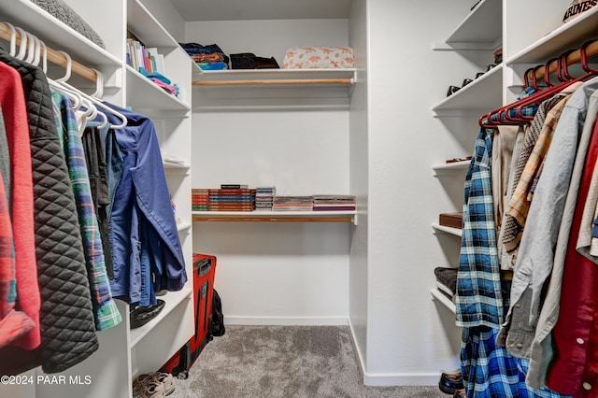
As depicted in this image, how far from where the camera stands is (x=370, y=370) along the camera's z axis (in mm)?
1663

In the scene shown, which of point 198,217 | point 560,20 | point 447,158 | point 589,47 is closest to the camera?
point 589,47

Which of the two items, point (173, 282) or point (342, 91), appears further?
point (342, 91)

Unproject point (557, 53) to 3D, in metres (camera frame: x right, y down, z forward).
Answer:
(0.87, -0.49, 0.96)

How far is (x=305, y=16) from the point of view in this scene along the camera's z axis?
2.30m

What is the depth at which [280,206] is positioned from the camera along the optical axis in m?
2.14

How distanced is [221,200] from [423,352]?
165 centimetres

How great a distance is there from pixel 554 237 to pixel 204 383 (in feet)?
5.93

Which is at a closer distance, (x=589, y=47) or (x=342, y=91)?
(x=589, y=47)

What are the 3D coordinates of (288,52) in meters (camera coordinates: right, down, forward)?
(-0.08, -1.09, 2.13)

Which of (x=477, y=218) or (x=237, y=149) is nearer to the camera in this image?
(x=477, y=218)

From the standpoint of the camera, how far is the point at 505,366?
97 centimetres

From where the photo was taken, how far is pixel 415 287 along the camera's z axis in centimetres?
167

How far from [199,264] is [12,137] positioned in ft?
5.06

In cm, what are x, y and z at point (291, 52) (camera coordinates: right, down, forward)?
(-5, -109, 213)

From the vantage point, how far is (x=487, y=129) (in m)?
1.09

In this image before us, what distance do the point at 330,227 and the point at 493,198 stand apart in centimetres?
143

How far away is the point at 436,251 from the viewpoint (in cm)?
167

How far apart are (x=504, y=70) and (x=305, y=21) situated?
5.83 ft

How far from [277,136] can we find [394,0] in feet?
3.94

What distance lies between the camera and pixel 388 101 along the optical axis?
164 centimetres

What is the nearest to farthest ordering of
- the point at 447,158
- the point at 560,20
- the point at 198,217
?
the point at 560,20 < the point at 447,158 < the point at 198,217

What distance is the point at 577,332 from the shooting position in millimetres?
623
